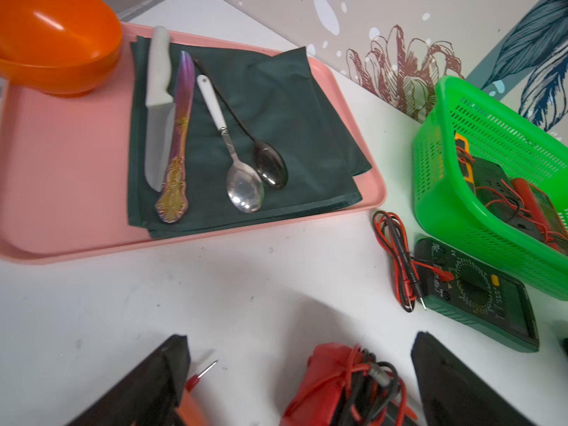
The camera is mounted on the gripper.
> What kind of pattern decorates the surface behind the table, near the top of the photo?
It is decorated with a pattern of leaf-like and plant-like shapes.
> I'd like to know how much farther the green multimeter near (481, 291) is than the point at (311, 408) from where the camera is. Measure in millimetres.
119mm.
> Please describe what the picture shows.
The picture shows a white table holding a pink tray with cutlery on a dark green cloth, an orange bowl, a green basket containing electrical meters, and further meters and test leads, with dark gripper fingers at the bottom edge.
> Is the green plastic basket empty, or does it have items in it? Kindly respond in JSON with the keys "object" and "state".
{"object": "green plastic basket", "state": "has items in it"}
